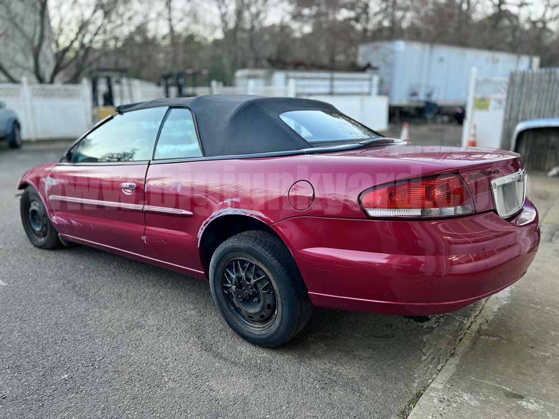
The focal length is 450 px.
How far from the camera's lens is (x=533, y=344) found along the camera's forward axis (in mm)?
2699

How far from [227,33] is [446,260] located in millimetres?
27853

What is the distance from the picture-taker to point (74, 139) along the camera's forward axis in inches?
653

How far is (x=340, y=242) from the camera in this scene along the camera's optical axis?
2279 millimetres

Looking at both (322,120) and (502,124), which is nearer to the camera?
(322,120)

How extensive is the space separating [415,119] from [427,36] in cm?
1322

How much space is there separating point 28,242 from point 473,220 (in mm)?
4392

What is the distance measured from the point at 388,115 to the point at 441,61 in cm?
406

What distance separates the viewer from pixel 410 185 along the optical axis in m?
2.16

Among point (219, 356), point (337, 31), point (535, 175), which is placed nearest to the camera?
point (219, 356)

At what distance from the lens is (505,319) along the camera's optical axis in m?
3.02

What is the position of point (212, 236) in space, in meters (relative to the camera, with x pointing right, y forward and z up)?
(-0.43, 2.93, -0.17)

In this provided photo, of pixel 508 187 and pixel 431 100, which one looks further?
pixel 431 100

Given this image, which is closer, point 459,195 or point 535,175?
point 459,195

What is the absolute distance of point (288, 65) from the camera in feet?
61.9

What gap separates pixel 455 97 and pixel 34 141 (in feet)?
65.4

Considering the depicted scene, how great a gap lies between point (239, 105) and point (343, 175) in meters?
1.06

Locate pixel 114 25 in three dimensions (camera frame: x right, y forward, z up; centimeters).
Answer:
(-662, 1828, 738)

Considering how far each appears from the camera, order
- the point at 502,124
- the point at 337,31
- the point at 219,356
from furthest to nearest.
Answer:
the point at 337,31, the point at 502,124, the point at 219,356

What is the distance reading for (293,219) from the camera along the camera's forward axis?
2.39 m

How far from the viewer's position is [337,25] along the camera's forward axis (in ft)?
98.1

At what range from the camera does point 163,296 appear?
11.3 ft

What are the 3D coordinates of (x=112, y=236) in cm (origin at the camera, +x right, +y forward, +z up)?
(-131, 357, -21)
